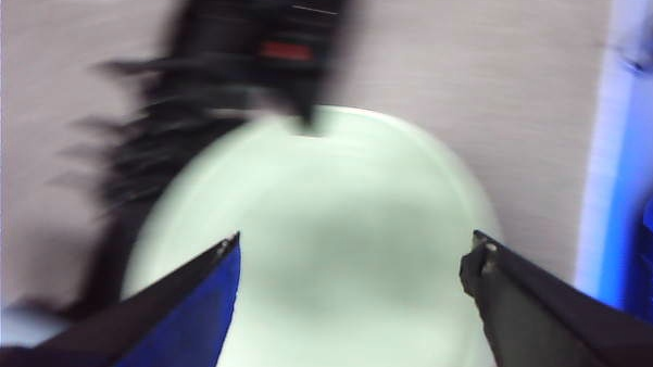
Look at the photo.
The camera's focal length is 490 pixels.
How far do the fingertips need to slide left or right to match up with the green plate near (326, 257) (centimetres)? 2.0 centimetres to the left
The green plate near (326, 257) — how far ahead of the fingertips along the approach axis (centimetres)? approx. 16.7 centimetres
